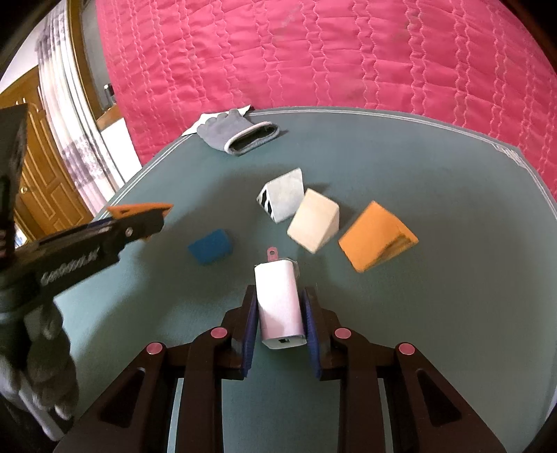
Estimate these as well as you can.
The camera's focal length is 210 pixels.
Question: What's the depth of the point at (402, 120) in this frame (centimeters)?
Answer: Approximately 29.5 centimeters.

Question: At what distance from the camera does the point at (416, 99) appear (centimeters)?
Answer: Approximately 29.2 centimeters.

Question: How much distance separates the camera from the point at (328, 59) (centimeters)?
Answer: Approximately 30.3 centimeters.

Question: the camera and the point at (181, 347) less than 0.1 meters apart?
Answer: Yep.

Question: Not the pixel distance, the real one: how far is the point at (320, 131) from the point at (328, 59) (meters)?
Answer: Approximately 0.191 meters.

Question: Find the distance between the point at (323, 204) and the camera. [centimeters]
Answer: Approximately 14.7 centimeters.

